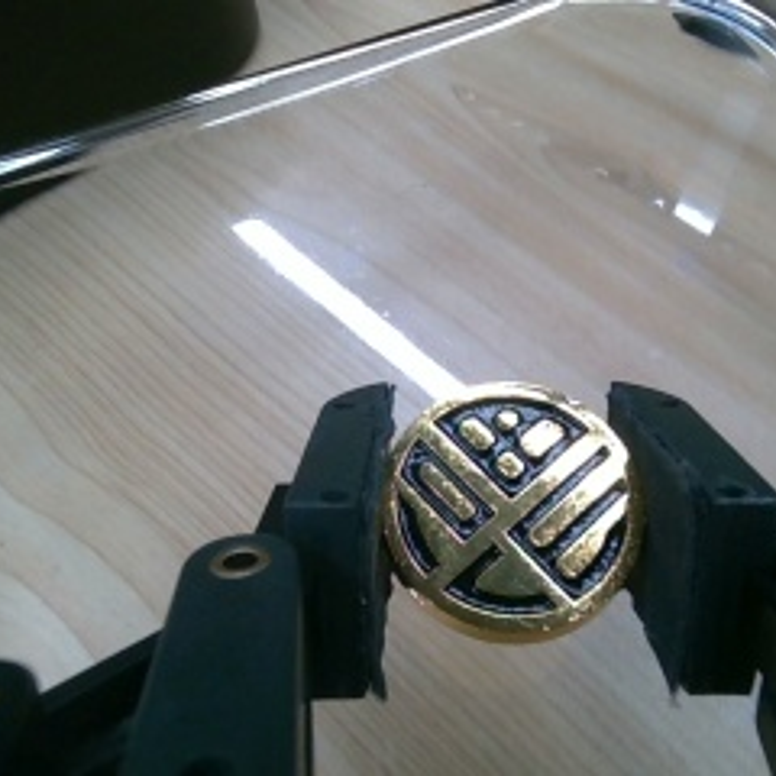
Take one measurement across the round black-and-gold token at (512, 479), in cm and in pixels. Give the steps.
True size ≈ 3.3 cm
Opposite edges: (512, 383), (512, 638)
Size in the image = 638 - 383 = 255 px
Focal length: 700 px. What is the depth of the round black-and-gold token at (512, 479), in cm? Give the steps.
Distance from the camera = focal length × true size / size in the image = 700 × 3.3 / 255 = 9.1 cm
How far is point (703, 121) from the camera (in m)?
0.224
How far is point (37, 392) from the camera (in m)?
0.175
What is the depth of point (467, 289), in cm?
19.1
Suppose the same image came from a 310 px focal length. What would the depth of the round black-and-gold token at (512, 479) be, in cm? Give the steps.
Distance from the camera = focal length × true size / size in the image = 310 × 3.3 / 255 = 4.0 cm
